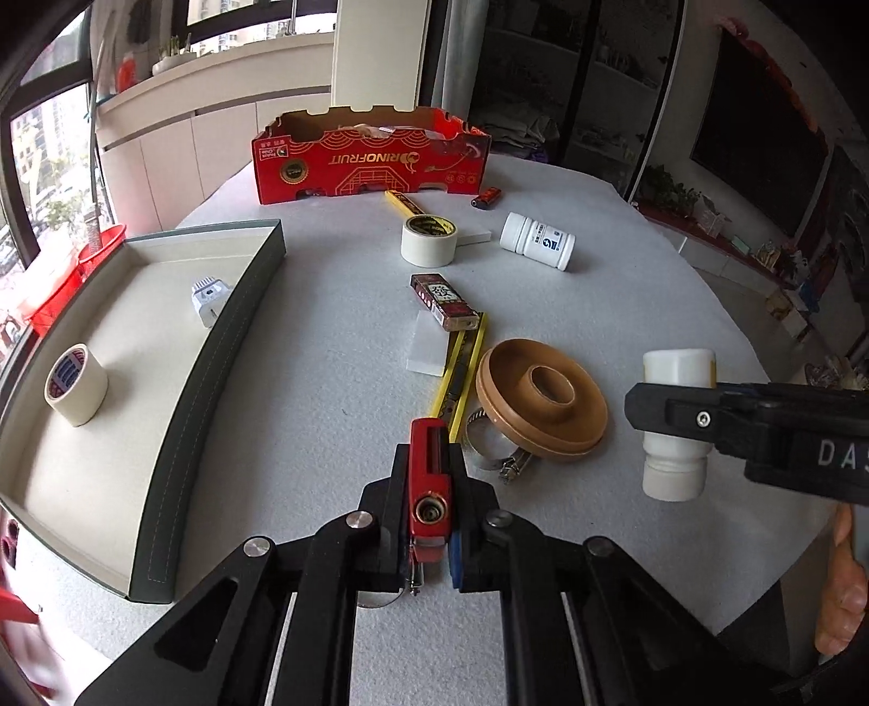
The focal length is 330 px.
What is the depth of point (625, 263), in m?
0.35
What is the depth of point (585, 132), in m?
1.13
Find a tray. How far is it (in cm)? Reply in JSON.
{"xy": [212, 348], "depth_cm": 16.2}
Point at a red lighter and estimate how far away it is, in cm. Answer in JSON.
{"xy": [429, 478], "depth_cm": 8.1}
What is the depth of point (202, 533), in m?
0.13
